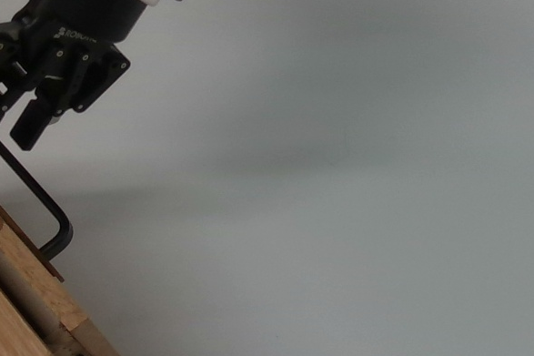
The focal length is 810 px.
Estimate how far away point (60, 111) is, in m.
0.64
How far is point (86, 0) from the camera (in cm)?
54.9
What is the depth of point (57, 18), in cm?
56.2
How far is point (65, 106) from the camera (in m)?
0.64
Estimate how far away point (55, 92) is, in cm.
62.5
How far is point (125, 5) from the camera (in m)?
0.56
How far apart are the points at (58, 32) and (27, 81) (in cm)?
4.2
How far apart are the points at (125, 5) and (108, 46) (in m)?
0.07
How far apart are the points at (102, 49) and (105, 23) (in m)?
0.06
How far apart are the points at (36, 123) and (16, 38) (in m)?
0.10
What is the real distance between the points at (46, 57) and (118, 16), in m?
0.06
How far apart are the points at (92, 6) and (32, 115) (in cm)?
13.3
